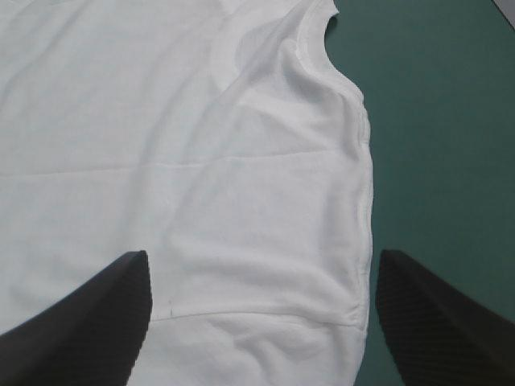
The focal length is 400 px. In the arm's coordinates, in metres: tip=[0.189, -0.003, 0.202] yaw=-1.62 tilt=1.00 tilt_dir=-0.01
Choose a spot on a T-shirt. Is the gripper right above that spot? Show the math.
T-shirt: pixel (190, 132)
Going straight down, the gripper lands at: (270, 364)
Error right in the picture ≈ -0.065 m
Error up in the picture ≈ 0.173 m
Picture right, in the arm's axes = (cos(yaw), sin(yaw)) = (cos(-1.62), sin(-1.62)) = (-0.049, -0.999)
Picture up, in the arm's axes = (-sin(yaw), cos(yaw)) = (0.999, -0.049)
Move = error right × picture right + error up × picture up = -0.065 × (-0.049, -0.999) + 0.173 × (0.999, -0.049) = (0.176, 0.056) m
New position = tip + move = (0.189, -0.003) + (0.176, 0.056) = (0.365, 0.053) m
Distance to move = √(0.176² + 0.056²) = 0.185 m
Lined up (within 0.02 m)? 0.185 ≥ 0.02, so no
